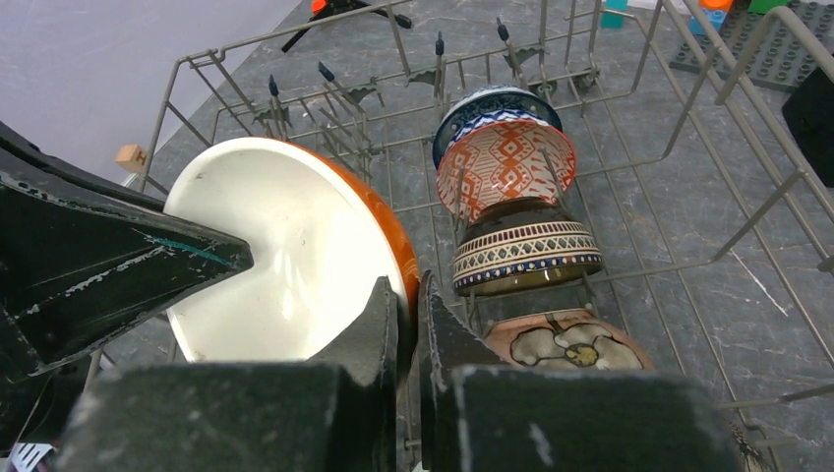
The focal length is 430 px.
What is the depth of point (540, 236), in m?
0.279
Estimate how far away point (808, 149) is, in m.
0.397
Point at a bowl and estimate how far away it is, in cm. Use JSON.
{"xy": [528, 250], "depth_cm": 27.5}
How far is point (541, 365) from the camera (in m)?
0.230
